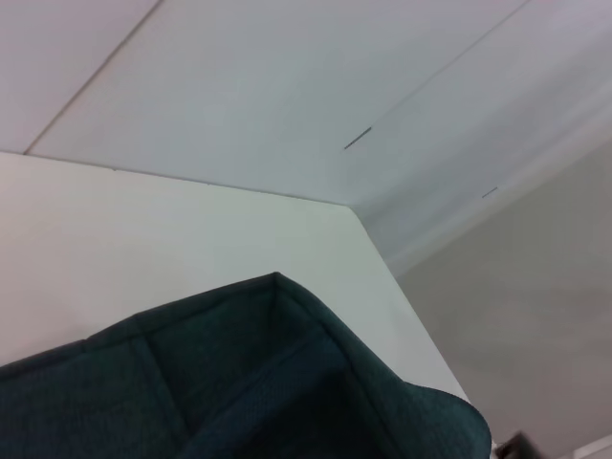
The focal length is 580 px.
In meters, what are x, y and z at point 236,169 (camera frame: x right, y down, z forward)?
(-0.070, -0.069, 0.641)

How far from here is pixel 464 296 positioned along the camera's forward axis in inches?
64.09

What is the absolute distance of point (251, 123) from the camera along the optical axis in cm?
57.1

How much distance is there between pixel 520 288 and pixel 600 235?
23.5 centimetres

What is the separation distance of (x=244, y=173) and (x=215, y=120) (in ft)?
0.433

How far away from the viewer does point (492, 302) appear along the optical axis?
1.600m

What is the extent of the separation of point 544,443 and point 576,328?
329mm

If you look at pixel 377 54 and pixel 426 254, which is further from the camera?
pixel 426 254

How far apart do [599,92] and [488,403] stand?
3.063ft

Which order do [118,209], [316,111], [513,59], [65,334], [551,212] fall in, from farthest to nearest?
[551,212]
[513,59]
[316,111]
[118,209]
[65,334]

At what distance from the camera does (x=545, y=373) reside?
1.566 m

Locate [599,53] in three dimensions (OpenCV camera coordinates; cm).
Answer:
(43.7, -26.3, 85.9)

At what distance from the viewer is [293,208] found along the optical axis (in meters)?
0.777

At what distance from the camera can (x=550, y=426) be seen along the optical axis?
1.576m

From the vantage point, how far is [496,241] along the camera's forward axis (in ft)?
5.196

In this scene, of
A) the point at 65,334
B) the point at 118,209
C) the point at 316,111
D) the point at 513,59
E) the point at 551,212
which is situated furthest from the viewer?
the point at 551,212

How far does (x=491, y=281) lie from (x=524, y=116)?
728 mm

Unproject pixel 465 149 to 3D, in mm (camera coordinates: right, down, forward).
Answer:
(275, -138, 974)

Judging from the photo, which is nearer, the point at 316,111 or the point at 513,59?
the point at 316,111

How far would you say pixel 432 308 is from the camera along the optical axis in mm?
1667

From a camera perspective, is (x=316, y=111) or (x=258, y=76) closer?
(x=258, y=76)

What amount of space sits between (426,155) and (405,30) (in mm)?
369

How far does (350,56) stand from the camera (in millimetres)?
549
